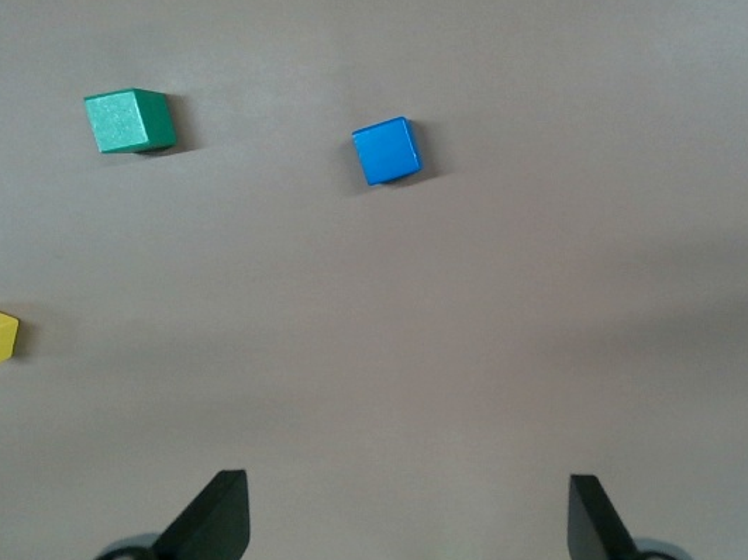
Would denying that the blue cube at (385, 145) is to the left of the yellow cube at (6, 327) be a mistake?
no
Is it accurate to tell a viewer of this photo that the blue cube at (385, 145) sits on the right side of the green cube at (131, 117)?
yes
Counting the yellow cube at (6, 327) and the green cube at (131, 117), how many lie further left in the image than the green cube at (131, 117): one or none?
one
